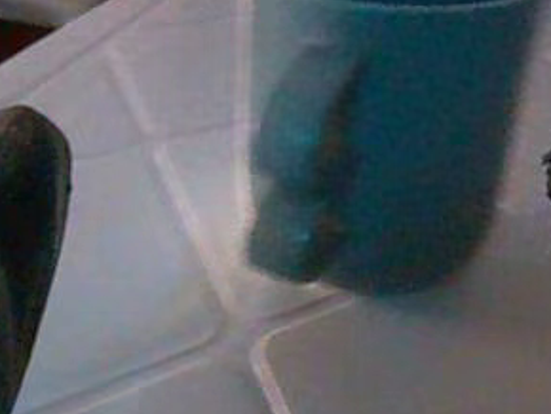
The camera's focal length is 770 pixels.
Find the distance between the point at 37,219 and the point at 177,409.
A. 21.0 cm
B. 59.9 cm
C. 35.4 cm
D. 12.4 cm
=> D
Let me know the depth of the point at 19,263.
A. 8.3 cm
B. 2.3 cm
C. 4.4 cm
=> A
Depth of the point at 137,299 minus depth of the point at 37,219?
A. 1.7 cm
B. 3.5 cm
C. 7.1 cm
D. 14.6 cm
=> D
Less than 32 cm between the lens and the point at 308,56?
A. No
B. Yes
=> B
